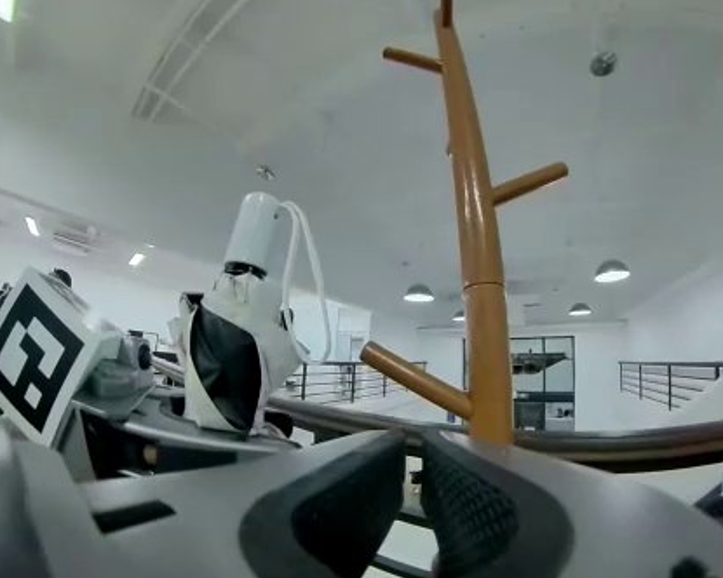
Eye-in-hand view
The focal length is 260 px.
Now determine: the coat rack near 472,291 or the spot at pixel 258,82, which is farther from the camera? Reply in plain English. Probably the spot at pixel 258,82.
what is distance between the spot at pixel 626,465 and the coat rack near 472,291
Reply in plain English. I get 0.53 meters.
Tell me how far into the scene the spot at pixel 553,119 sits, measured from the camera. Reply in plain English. I'd say 2.05 meters.
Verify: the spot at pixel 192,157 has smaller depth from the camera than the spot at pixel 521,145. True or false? false
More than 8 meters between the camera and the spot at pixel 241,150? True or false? false
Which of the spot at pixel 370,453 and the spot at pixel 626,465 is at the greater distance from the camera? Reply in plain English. The spot at pixel 626,465.
